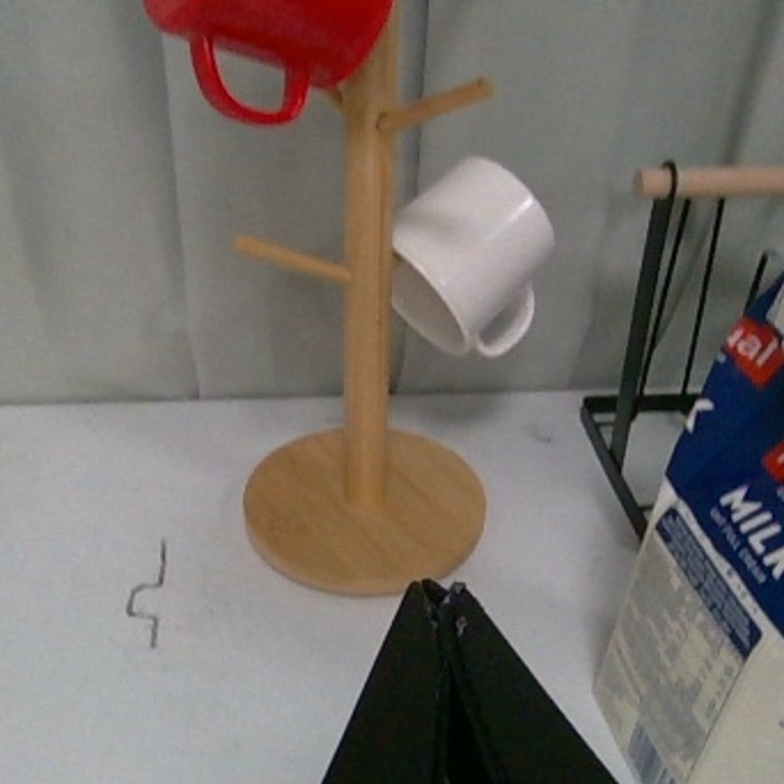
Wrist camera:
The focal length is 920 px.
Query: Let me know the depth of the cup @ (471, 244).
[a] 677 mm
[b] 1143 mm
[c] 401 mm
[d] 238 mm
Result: c
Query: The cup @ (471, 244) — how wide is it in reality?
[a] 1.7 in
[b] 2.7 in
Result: b
